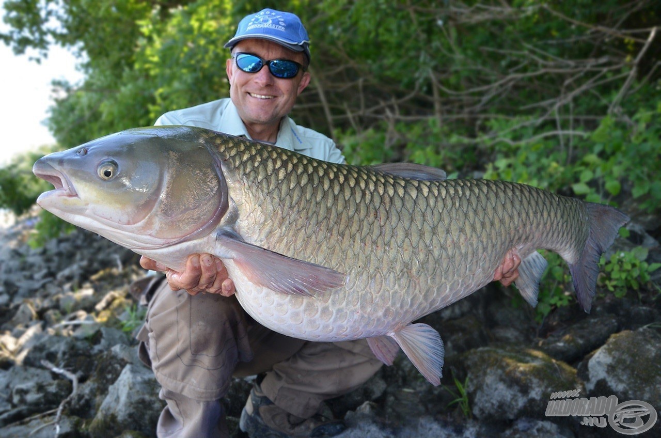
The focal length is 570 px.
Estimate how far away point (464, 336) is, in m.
2.86
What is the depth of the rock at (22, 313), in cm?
414.8
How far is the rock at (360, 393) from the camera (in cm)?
263.5
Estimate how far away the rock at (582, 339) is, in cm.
260.9
